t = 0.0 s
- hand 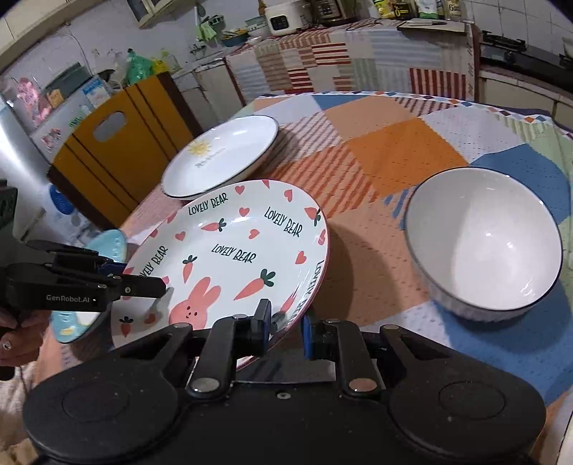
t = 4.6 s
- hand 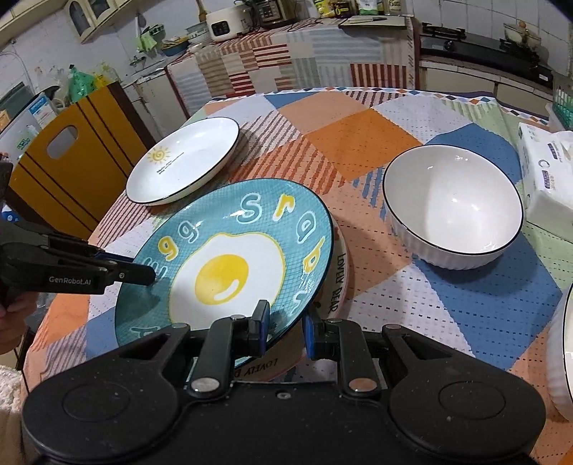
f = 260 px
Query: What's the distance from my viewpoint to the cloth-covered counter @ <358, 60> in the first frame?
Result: ~94.3cm.
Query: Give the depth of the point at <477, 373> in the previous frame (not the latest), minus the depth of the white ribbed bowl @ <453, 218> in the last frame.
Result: -16.3cm.
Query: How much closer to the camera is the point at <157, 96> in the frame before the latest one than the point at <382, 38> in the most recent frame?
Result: 22.6cm.
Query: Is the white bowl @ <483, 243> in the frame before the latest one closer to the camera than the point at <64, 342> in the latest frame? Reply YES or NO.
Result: YES.
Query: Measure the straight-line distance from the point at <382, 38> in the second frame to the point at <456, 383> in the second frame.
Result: ~120.0cm.
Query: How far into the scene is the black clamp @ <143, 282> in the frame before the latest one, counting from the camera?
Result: ~19.4cm.
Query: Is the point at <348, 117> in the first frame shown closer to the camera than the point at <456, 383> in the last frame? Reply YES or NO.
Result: NO.
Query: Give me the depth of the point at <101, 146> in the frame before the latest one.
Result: ~51.4cm.
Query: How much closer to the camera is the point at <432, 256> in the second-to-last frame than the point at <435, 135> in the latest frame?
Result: 10.8cm.
